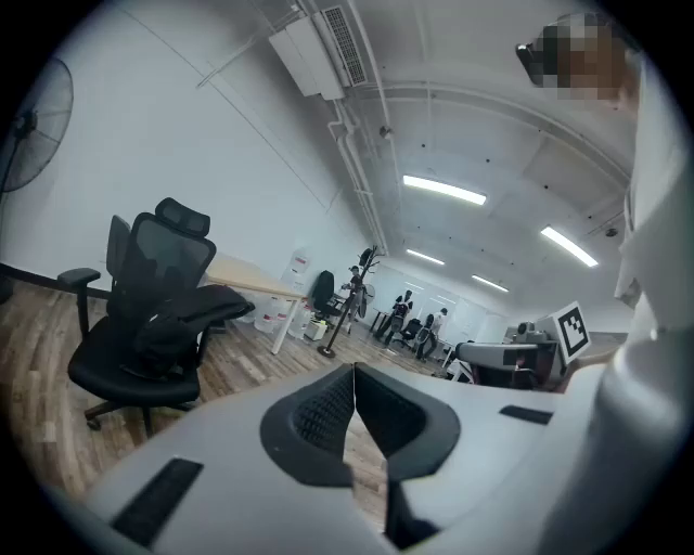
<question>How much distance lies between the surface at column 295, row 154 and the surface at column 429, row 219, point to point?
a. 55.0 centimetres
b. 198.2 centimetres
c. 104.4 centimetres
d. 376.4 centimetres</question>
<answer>d</answer>
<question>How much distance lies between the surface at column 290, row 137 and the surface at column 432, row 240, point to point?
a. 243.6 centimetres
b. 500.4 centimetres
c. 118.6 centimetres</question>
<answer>b</answer>
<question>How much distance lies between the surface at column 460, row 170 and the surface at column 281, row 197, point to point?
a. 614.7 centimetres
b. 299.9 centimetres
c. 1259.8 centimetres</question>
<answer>b</answer>
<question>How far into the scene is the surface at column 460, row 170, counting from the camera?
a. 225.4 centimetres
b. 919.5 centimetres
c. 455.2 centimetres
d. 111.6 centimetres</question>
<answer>a</answer>
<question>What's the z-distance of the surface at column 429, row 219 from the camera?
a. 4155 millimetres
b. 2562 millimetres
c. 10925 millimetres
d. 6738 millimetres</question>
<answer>a</answer>
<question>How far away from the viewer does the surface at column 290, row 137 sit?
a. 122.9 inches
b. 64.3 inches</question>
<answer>b</answer>
